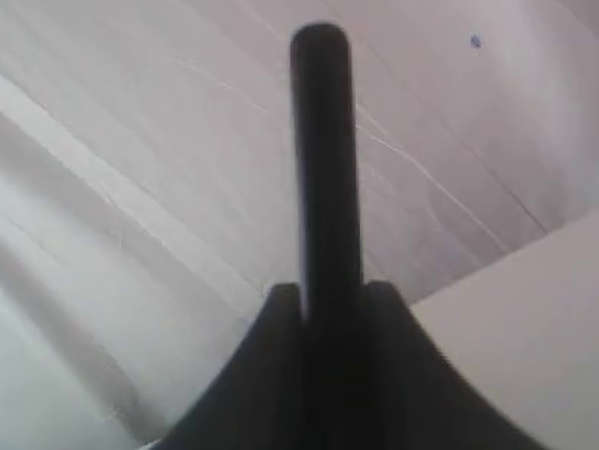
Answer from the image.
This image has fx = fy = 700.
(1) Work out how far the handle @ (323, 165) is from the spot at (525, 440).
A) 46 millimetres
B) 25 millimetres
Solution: A
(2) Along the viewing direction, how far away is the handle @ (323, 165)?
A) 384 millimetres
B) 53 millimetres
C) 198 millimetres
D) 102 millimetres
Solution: D
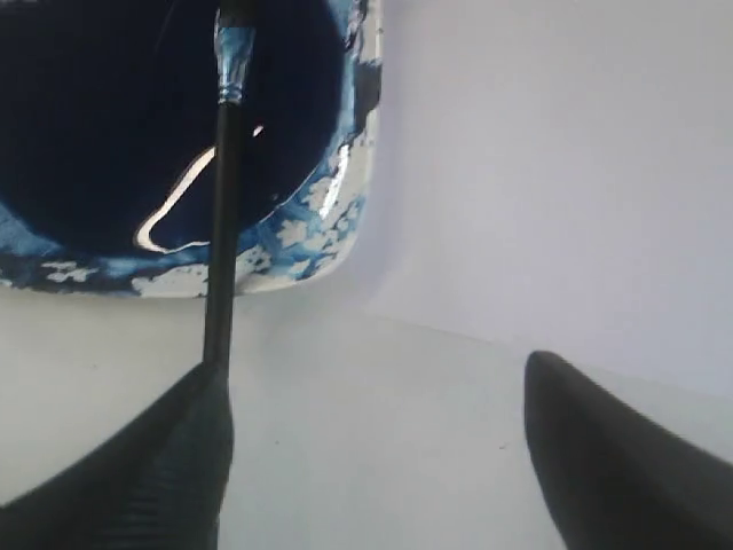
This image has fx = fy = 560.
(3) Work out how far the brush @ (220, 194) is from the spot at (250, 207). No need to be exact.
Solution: 16 millimetres
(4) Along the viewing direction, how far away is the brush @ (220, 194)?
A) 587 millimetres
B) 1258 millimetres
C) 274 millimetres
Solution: C
